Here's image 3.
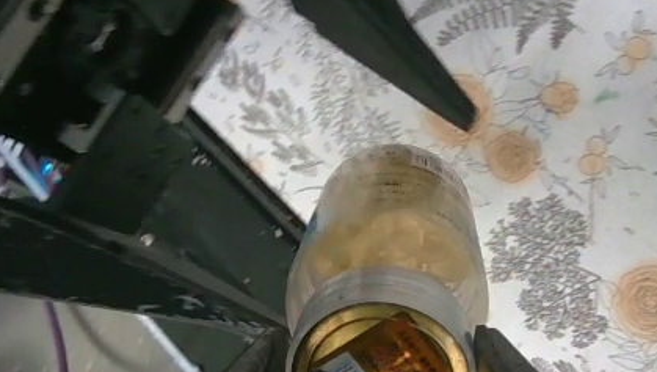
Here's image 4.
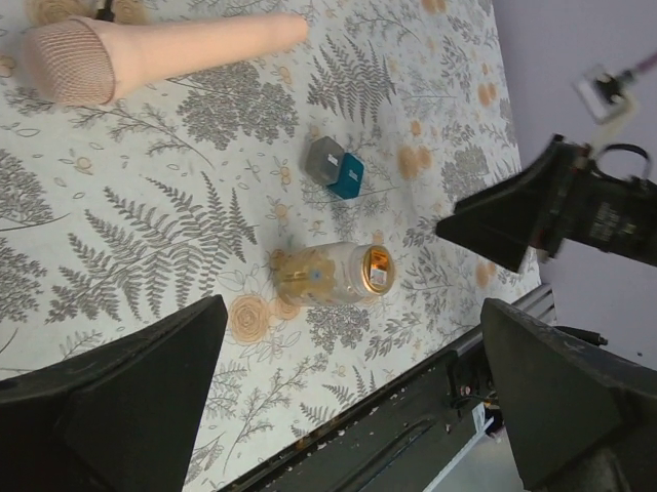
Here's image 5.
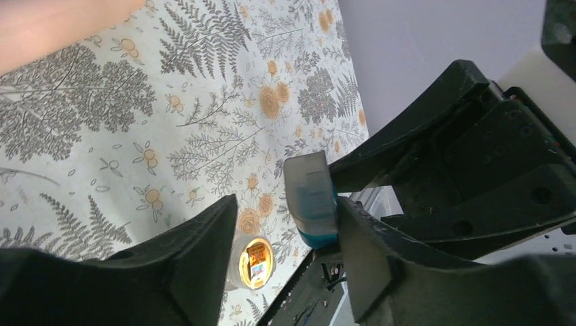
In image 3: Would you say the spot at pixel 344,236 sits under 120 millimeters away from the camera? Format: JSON {"answer": false}
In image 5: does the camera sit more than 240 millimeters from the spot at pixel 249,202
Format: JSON {"answer": true}
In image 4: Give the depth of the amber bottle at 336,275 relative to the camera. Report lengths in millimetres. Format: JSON {"answer_mm": 331}
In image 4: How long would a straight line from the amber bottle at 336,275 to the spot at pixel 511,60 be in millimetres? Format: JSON {"answer_mm": 702}
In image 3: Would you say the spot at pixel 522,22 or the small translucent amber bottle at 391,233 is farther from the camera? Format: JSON {"answer": "spot at pixel 522,22"}
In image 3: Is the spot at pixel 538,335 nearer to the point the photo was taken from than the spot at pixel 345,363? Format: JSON {"answer": false}
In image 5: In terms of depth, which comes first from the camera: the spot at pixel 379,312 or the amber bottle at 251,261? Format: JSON {"answer": "spot at pixel 379,312"}
